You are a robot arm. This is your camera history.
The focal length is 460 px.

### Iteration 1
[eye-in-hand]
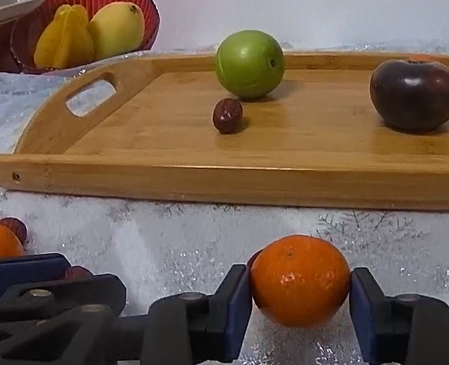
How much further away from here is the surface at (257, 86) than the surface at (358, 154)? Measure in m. 0.090 m

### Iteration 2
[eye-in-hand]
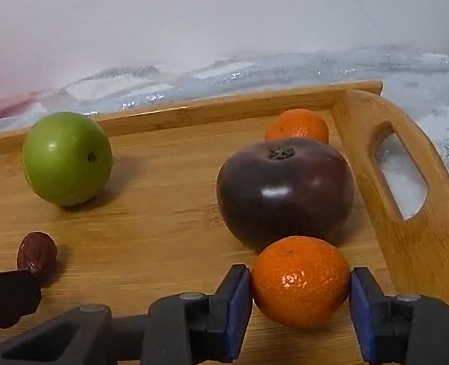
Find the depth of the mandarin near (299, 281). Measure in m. 0.133 m
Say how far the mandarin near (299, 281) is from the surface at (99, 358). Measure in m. 0.070 m

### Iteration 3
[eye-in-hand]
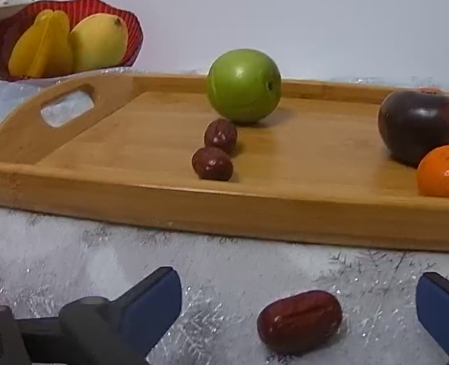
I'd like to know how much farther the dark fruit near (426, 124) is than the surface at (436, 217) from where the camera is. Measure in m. 0.064 m

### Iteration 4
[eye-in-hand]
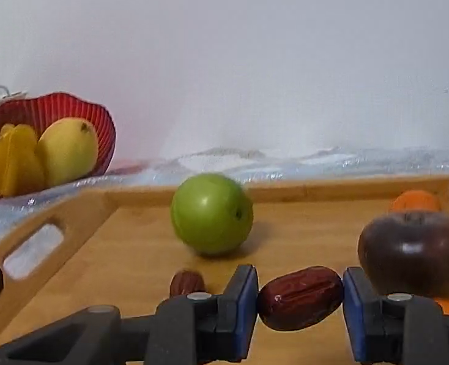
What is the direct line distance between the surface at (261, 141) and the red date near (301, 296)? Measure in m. 0.600 m
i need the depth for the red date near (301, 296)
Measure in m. 0.130 m
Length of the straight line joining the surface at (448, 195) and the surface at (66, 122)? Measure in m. 0.415 m
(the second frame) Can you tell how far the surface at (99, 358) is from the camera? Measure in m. 0.081 m
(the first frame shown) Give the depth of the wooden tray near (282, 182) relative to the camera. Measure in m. 0.245 m
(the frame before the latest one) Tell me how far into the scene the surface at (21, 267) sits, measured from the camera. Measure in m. 0.210 m
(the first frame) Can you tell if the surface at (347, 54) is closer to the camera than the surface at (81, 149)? no
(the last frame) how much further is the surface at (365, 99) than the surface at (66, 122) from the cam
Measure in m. 0.152 m
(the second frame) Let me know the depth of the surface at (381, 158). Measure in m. 0.280 m
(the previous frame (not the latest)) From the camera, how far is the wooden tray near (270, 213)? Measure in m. 0.213 m
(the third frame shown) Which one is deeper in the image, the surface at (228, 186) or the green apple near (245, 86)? the green apple near (245, 86)
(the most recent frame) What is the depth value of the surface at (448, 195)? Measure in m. 0.354 m
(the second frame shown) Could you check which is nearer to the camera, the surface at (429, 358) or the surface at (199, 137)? the surface at (429, 358)
